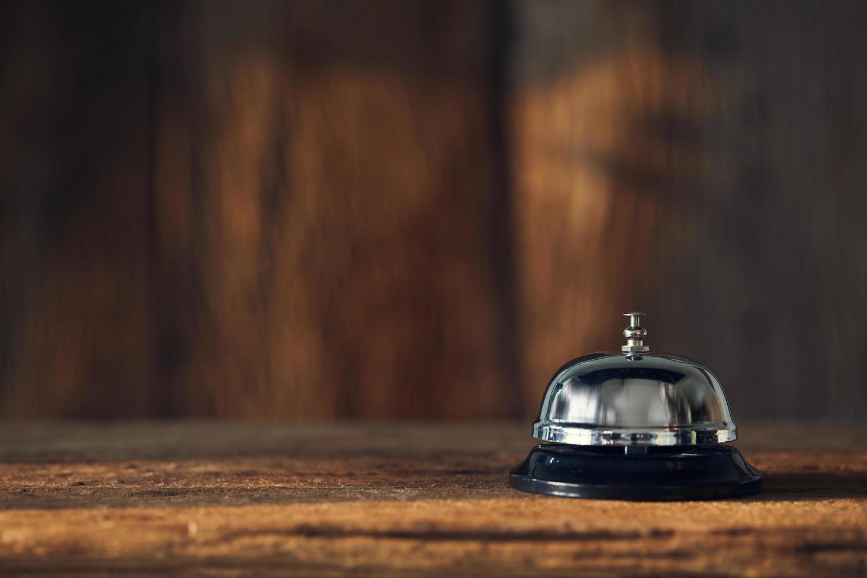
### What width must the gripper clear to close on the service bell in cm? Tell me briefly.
6.9 cm, roughly.

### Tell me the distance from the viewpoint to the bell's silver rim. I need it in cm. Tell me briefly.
About 44.1 cm.

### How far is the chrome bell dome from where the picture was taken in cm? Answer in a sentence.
The depth is 44.3 cm.

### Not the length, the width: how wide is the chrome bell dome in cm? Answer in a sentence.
My estimate is 6.2 cm.

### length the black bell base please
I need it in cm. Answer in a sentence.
I'd guess 8.3 cm.

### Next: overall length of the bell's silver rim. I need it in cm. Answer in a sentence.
It measures roughly 6.9 cm.

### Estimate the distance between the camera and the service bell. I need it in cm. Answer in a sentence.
That's 44.1 cm.

